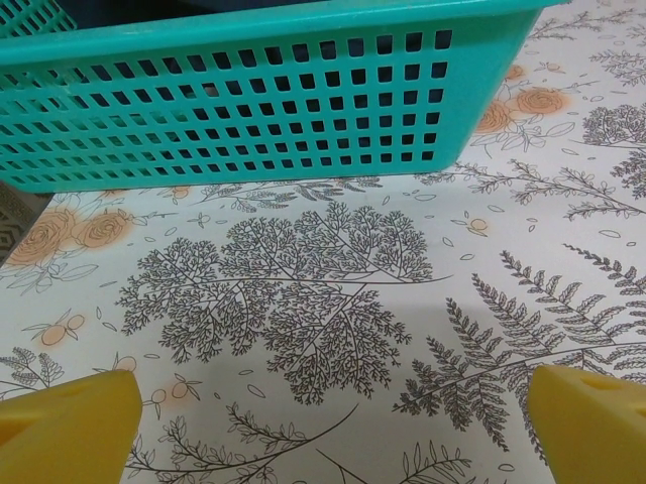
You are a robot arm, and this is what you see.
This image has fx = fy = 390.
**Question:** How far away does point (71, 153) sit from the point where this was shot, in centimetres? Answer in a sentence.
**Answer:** In camera coordinates, point (71, 153) has a depth of 21.0 cm.

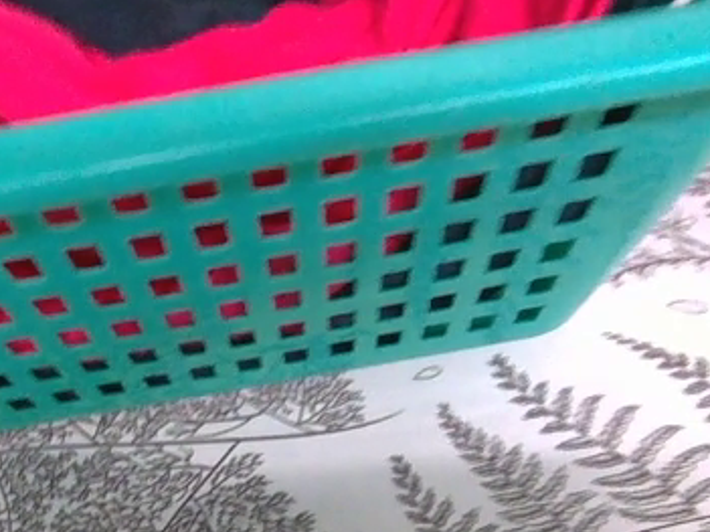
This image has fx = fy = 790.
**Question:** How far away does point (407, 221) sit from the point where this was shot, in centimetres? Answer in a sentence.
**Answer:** In camera coordinates, point (407, 221) has a depth of 13.8 cm.

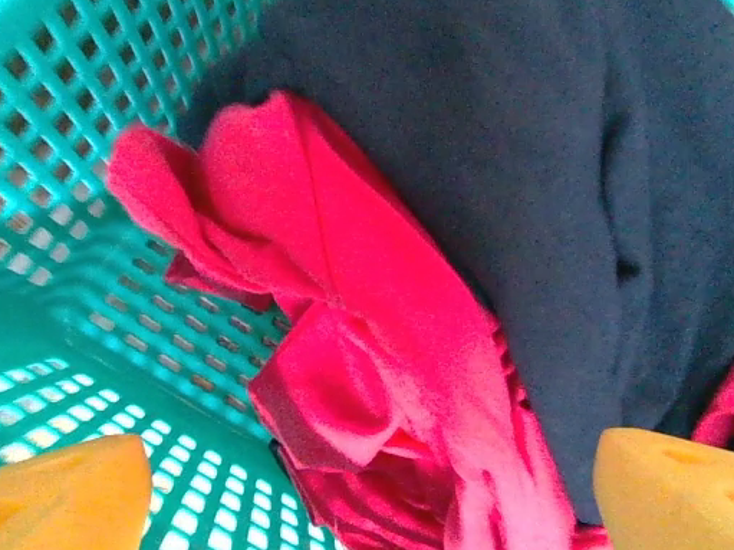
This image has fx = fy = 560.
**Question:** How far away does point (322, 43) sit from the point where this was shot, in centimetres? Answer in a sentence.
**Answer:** In camera coordinates, point (322, 43) has a depth of 14.0 cm.

